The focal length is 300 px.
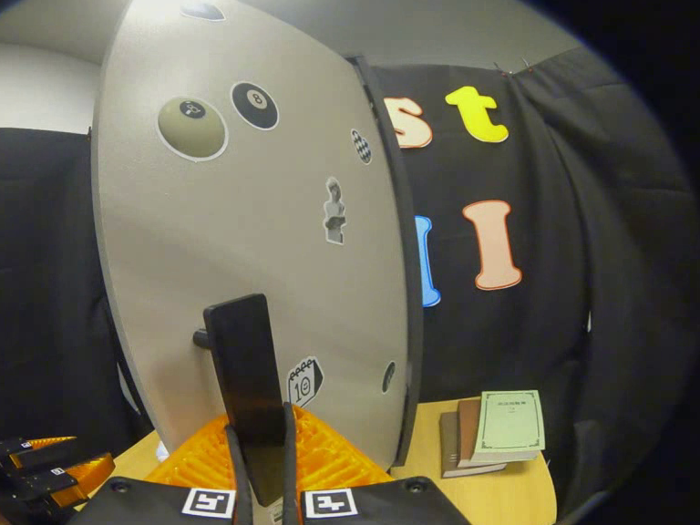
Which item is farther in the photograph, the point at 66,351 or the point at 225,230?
the point at 66,351

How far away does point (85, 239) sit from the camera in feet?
2.477

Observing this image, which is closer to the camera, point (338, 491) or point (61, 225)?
point (338, 491)

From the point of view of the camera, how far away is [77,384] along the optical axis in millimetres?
566

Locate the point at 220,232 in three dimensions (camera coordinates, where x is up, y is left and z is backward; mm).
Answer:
(17, 59, -124)

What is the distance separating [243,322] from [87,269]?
1.107 meters

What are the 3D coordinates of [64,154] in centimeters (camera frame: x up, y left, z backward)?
(57.6, 110.5, -68.1)

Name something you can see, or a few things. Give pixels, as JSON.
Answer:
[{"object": "black door handle", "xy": [247, 380]}]

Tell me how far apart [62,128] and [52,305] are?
1.100 meters

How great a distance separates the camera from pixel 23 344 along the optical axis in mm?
420

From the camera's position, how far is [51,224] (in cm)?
61.7

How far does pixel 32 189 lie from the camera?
1.766ft

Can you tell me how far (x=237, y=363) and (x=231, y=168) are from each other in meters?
0.105

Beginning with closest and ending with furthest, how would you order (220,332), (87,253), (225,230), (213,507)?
(213,507)
(220,332)
(225,230)
(87,253)

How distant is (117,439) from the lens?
1.993 ft

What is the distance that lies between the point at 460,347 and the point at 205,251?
675 mm

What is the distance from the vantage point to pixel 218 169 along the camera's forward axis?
12.5 cm

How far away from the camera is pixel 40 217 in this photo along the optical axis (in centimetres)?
57.2
